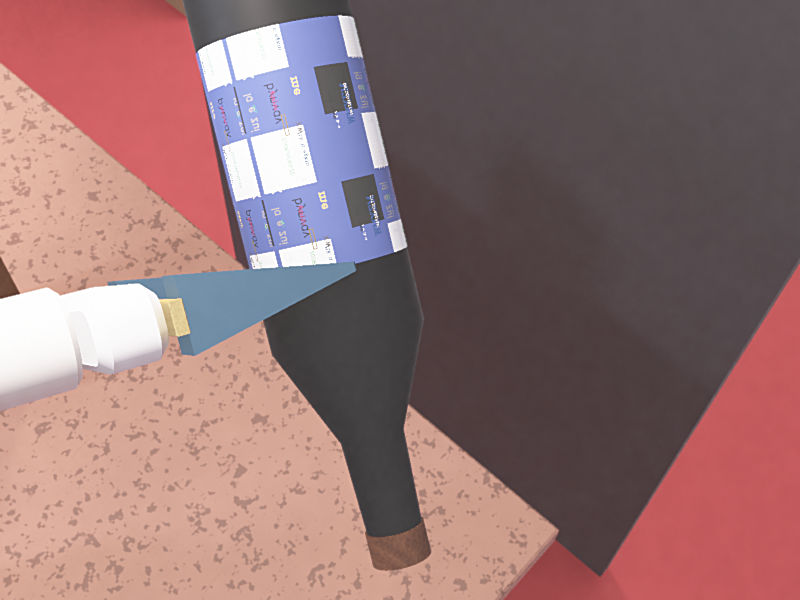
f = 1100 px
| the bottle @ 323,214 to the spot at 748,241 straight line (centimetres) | 52 |
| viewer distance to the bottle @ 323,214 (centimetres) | 49 |
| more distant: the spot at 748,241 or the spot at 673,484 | spot at 673,484 |
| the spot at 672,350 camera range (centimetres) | 109 |
